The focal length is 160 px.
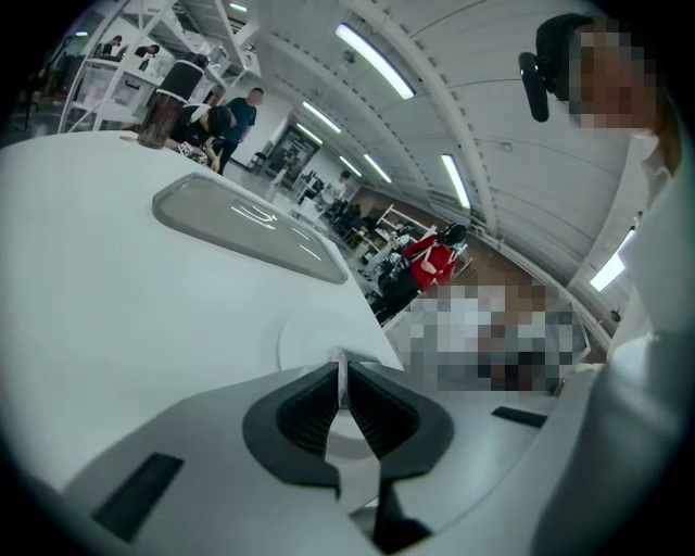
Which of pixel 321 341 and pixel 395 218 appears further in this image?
pixel 395 218

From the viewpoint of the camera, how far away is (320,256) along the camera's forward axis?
0.380 meters

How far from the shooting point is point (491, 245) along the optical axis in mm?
2783

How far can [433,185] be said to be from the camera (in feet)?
11.571

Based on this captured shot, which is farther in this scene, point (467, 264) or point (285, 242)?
point (467, 264)

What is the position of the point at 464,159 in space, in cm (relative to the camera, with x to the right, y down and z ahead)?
(198.1, -197.7, 200.1)

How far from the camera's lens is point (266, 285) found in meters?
0.186

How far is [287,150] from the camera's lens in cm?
442.3

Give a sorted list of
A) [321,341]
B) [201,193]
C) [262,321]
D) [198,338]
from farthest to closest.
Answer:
1. [201,193]
2. [321,341]
3. [262,321]
4. [198,338]

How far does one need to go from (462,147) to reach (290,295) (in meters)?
2.927

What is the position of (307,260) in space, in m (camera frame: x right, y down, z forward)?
(-0.072, -0.035, 0.315)

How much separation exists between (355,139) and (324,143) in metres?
1.096

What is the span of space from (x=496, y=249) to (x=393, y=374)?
13.522ft

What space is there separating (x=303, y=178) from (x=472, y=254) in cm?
519.0

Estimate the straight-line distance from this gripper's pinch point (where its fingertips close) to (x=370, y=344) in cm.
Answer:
13.9

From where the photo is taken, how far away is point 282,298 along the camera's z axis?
0.624ft

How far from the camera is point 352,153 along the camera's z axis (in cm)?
447.6

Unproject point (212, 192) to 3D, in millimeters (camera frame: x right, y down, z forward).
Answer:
(-258, -167, 248)

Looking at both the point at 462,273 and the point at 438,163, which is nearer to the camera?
the point at 438,163

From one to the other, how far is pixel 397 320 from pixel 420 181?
3.979 meters

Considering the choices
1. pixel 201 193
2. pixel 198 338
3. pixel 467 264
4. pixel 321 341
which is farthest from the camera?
pixel 467 264

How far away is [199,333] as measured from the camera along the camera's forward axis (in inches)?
3.66

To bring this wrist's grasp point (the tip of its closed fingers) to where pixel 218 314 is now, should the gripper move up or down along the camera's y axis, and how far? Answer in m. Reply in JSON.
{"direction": "up", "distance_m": 0.023}

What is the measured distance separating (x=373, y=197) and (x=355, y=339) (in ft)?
17.788

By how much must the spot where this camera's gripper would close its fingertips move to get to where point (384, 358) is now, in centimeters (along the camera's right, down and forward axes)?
(5.3, 6.9, 11.9)

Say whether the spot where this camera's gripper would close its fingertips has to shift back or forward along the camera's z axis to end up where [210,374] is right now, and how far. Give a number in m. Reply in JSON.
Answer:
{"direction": "back", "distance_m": 0.030}

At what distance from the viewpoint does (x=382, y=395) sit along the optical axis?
0.069 meters
